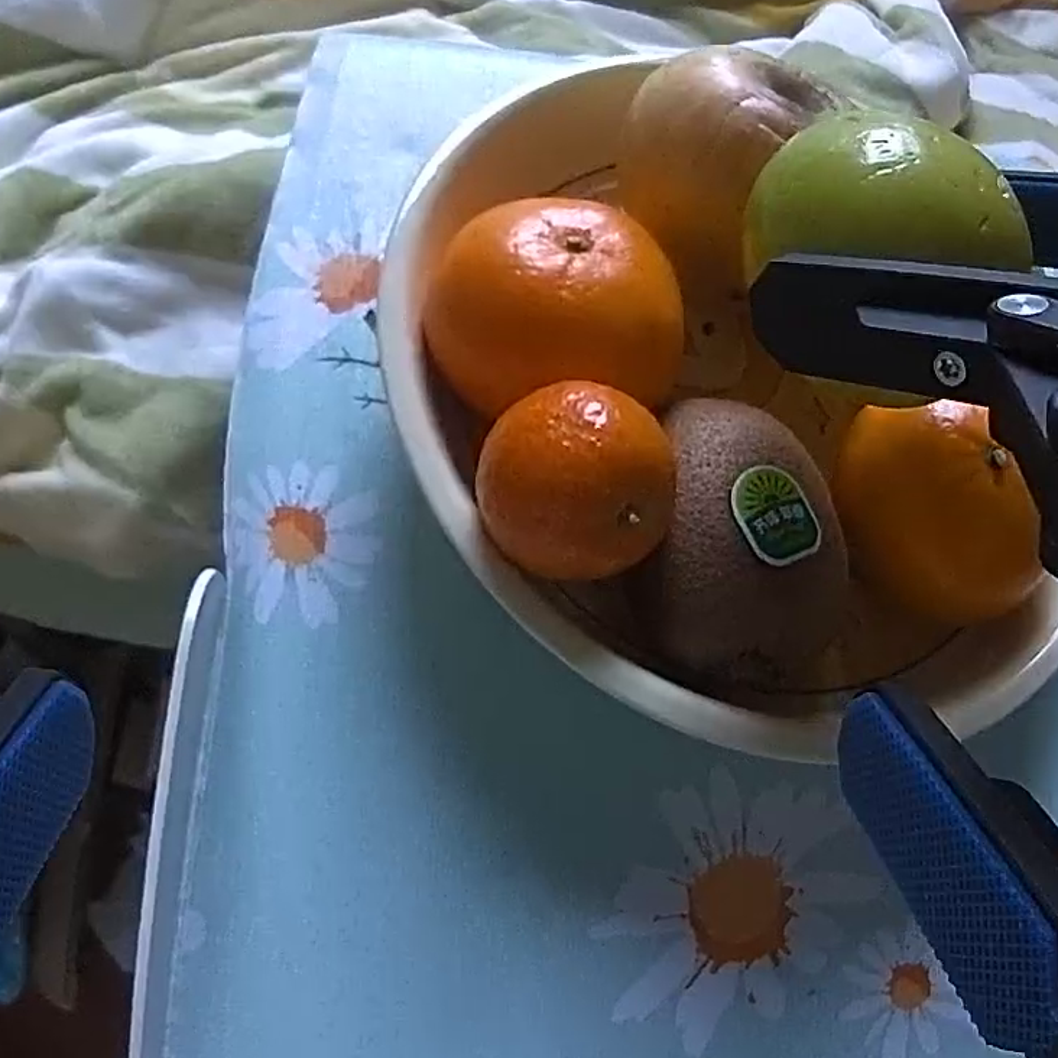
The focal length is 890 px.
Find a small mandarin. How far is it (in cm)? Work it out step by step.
Position in the image: (575, 482)
Endpoints: (574, 380), (574, 584)
Size in pixels = 584 - 380 = 204 px
Physical size ≈ 3.6 cm
Distance from the camera = focal length · physical size / size in pixels = 890 · 3.6 / 204 = 15.7 cm
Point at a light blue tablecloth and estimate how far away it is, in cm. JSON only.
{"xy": [476, 1003], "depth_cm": 15.2}
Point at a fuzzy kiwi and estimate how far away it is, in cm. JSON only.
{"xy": [753, 560], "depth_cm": 16.0}
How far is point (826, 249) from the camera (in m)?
0.136
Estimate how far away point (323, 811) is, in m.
0.168
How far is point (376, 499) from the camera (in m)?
0.204
